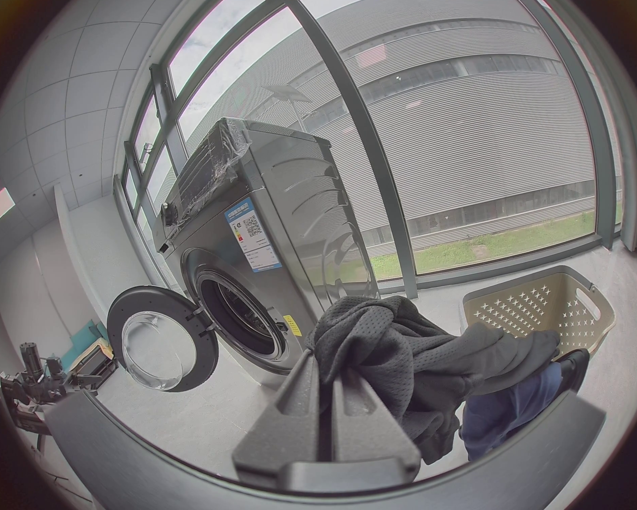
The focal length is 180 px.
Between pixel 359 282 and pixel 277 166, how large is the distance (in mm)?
358

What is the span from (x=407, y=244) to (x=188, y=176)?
0.858 m

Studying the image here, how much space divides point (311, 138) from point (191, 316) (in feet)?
2.267

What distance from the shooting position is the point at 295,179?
12.57 inches

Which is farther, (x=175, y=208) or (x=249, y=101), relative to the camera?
(x=249, y=101)

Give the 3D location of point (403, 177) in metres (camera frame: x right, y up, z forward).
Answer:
(0.437, 0.401, 0.806)

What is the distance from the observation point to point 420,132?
2.201 ft

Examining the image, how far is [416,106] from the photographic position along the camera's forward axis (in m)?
0.619

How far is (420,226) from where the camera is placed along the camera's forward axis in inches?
34.48

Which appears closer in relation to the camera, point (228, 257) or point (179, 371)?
point (228, 257)

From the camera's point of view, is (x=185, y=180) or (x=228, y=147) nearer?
(x=228, y=147)

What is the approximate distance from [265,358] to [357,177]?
907 millimetres

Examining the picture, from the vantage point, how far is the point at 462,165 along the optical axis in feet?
2.145

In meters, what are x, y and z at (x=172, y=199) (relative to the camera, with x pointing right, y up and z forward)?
(-0.333, 0.126, 0.321)

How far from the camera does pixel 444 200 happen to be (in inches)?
30.15

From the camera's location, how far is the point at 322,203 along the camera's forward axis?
0.394 m

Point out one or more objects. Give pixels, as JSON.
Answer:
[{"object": "beige laundry basket", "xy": [538, 304]}]

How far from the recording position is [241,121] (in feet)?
0.720
